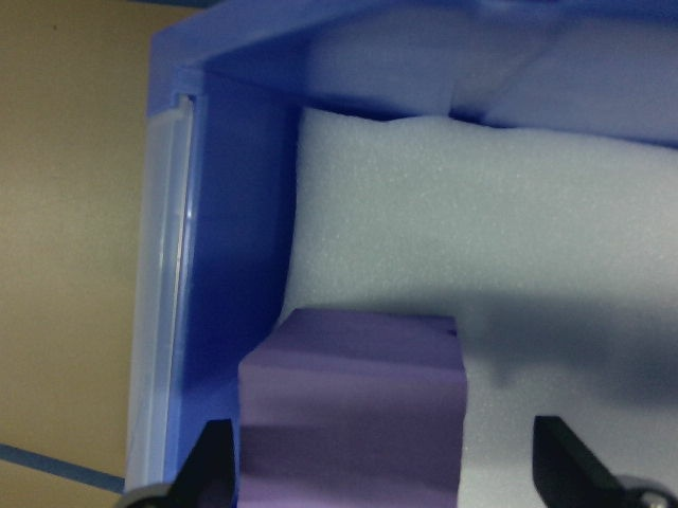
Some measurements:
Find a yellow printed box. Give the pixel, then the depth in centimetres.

I can't find the yellow printed box in this picture.

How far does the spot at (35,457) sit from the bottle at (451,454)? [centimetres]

I can't see the bottle here.

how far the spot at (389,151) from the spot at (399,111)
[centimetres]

My estimate is 1.6 cm.

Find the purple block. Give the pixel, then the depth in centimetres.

(352,414), 12.5 cm

